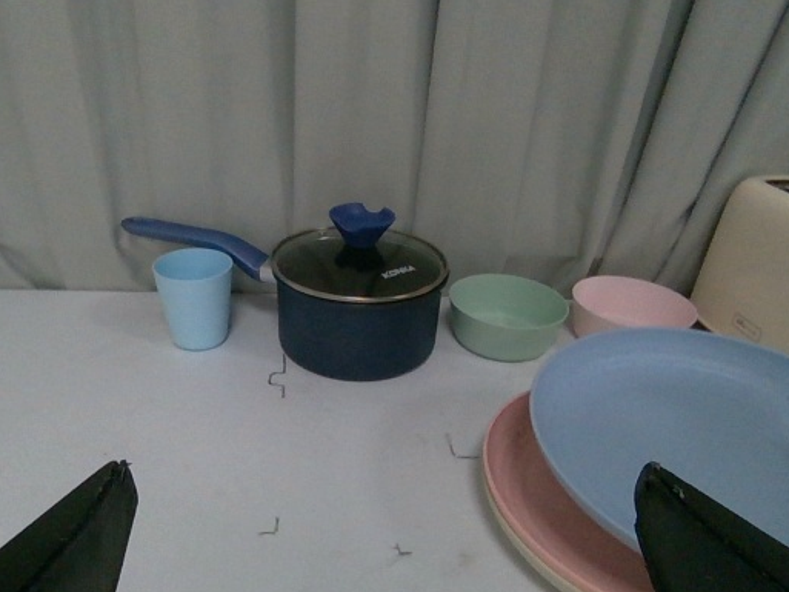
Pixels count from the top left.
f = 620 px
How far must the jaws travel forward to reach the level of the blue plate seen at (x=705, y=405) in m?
0.277
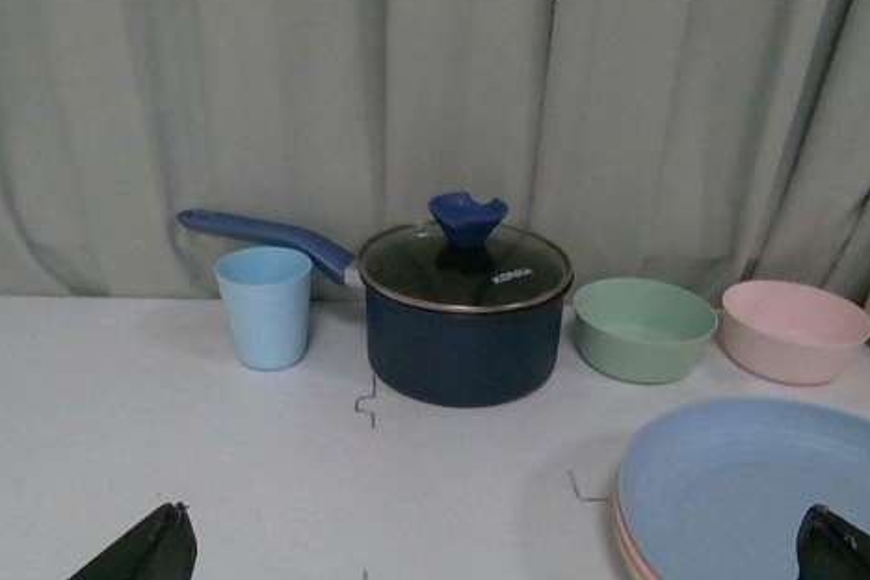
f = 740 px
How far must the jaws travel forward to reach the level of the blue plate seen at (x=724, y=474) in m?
0.307
